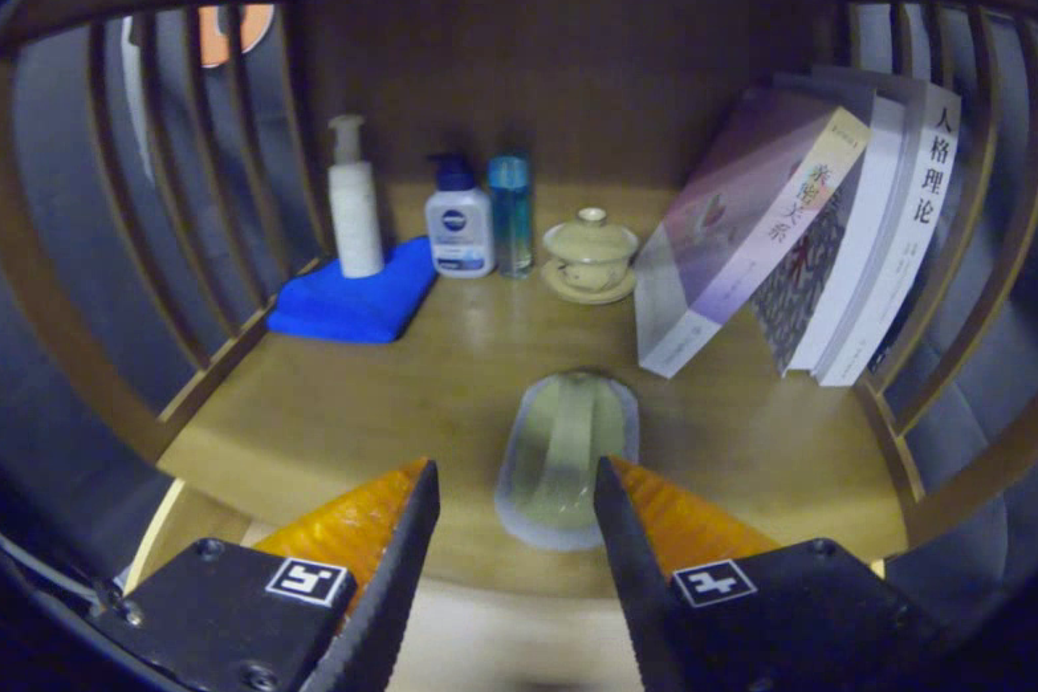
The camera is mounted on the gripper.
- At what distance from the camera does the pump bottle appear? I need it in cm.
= 38.9
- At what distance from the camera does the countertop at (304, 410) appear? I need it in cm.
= 27.2
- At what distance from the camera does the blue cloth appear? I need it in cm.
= 35.5
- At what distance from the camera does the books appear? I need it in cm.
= 20.5
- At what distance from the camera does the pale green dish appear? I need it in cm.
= 19.0
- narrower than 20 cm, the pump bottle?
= yes
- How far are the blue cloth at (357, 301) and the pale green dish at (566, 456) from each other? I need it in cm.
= 25.0
